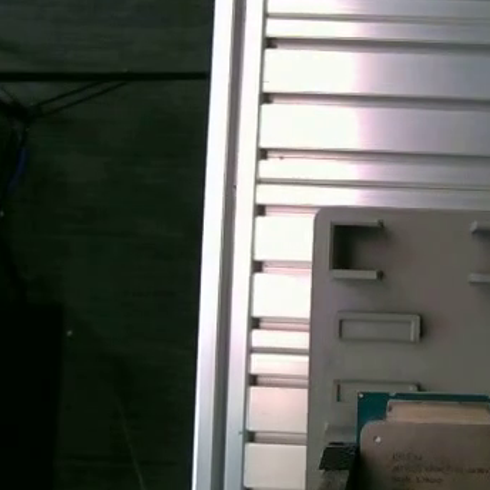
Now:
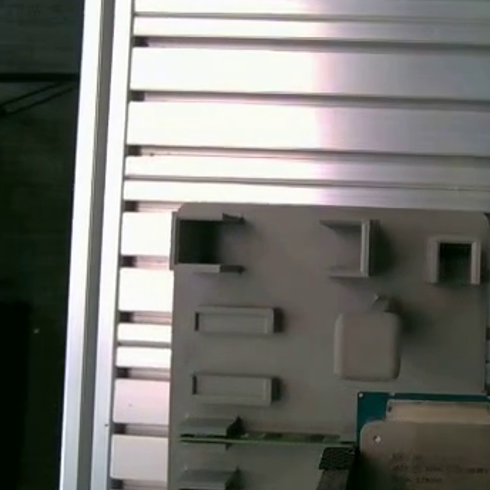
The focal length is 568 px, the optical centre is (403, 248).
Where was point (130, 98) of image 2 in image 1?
[262, 101]
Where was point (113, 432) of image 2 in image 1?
[246, 440]
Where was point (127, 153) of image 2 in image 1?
[259, 156]
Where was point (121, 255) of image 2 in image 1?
[254, 260]
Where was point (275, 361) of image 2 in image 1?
[417, 367]
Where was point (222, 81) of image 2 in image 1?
[358, 84]
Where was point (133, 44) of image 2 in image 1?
[264, 46]
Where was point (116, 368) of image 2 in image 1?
[248, 375]
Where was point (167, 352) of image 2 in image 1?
[303, 359]
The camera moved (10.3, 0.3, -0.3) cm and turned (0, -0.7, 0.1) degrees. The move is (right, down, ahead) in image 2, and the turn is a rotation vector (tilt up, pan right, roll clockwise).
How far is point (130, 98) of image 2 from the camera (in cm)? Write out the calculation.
Match in image 1: (262, 101)
Lens distortion: small
Without the rotation = (262, 101) rotated by (0, 0.7, -0.1) degrees = (269, 102)
Parallax in x = 269 - 130 = 139 px
Pixels from centre = 269 - 403 = -134 px
Depth = (focal length * move right - pixels from centre * move ahead) / parallax = (568 * 10.3 - (-134) * (-0.3)) / 139 = (5850.4 - 40.2) / 139 = 5810.2 / 139 = 41.8 cm
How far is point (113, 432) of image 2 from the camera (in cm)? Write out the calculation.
Match in image 1: (246, 440)
Lens distortion: small
Without the rotation = (246, 440) rotated by (0, 0.7, -0.1) degrees = (254, 440)
Parallax in x = 254 - 113 = 141 px
Pixels from centre = 254 - 403 = -149 px
Depth = (focal length * move right - pixels from centre * move ahead) / parallax = (568 * 10.3 - (-149) * (-0.3)) / 141 = (5850.4 - 44.7) / 141 = 5805.7 / 141 = 41.2 cm
